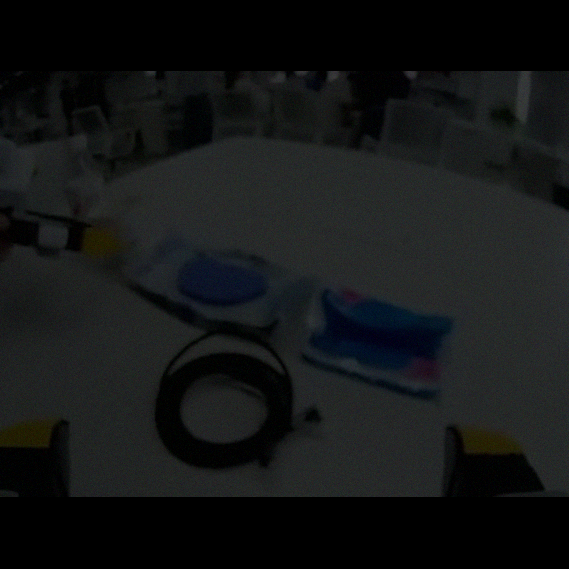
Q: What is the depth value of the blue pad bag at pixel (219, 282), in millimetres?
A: 358
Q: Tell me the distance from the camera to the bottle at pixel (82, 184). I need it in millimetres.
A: 367
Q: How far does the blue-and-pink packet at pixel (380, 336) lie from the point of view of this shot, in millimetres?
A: 289
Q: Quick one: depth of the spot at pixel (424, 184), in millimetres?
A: 722
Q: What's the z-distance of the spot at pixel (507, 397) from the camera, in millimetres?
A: 244
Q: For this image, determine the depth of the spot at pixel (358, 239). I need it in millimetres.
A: 475
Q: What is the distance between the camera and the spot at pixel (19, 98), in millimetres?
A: 3325
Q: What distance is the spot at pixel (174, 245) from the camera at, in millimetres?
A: 410
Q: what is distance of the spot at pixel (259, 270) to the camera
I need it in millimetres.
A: 385
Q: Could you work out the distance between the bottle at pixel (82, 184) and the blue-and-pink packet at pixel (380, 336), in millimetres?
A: 407
